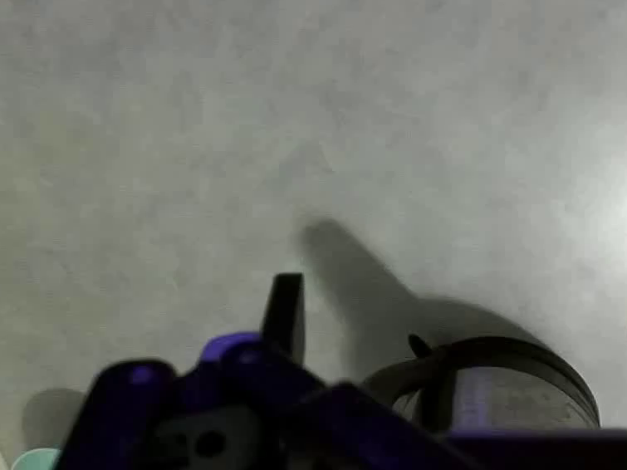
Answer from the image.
I'd like the distance from the camera to the kettle at (521, 402). Answer in m. Tell me briefly.
Answer: Maybe 0.416 m.
I want to know how far point (139, 344) is from the camera. Answer in m. Tell me briefly.
Answer: It's 0.621 m away.
In this photo, does point (505, 365) lie less than 0.98 m from the point the shot was taken from? (yes/no)
Answer: yes
How far from the camera would you say point (99, 367) is? Answer in m. Tell me briefly.
Answer: 0.650 m from the camera.
Estimate depth: point (308, 260). Answer in m. Tell me briefly.
Answer: The depth is 0.526 m.
From the camera's point of view, which is nearer: point (494, 468) or point (586, 281)? Tell me briefly.
Answer: Point (494, 468) is the nearer one.
Point (90, 239) — depth? Answer in m. Tell me briefly.
Answer: The camera is 0.596 m from point (90, 239).
